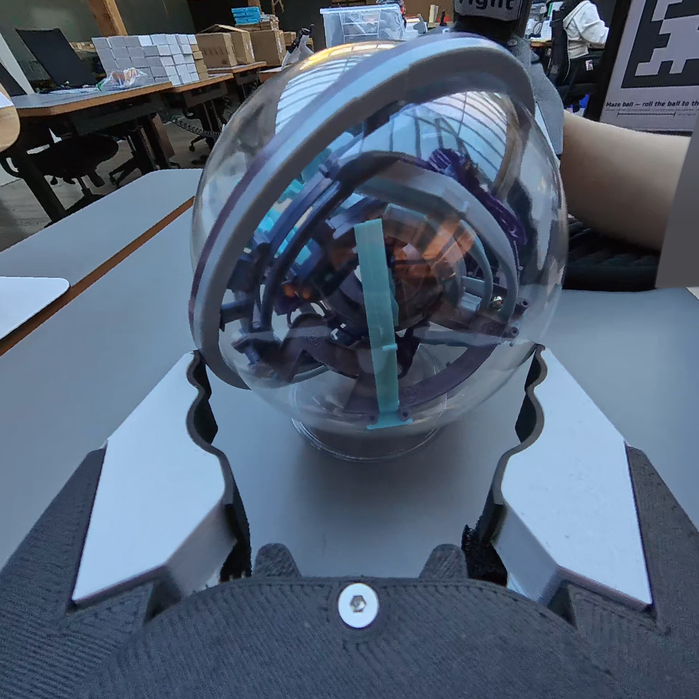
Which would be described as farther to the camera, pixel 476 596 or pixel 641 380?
pixel 641 380

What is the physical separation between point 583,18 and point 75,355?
468.2cm

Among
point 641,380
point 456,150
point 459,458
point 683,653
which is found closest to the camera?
point 683,653

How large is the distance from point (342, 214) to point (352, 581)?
0.09m

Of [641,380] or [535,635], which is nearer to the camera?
[535,635]

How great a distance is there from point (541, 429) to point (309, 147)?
0.09m

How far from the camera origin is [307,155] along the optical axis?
83 millimetres

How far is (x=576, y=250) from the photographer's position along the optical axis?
0.32 meters

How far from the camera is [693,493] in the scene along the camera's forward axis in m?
0.16

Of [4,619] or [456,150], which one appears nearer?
[4,619]

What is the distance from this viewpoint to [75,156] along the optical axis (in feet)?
7.59

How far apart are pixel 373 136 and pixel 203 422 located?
91mm

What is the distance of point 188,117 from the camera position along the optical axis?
4.21m

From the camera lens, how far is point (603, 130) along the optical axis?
11.30 inches

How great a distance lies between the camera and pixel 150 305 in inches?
13.41

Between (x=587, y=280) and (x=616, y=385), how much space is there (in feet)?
0.40

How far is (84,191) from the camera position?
2.56 metres

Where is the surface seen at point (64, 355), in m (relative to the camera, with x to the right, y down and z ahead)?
(-0.230, 0.007, 0.293)

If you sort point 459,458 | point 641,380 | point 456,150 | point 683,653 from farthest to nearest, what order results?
point 641,380
point 459,458
point 456,150
point 683,653

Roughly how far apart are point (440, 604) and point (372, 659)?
1.2 centimetres

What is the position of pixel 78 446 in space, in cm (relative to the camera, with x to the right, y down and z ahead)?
(-16.8, 6.2, 21.9)

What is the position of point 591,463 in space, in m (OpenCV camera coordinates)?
(0.055, 0.026, 0.072)

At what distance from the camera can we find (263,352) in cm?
11.3
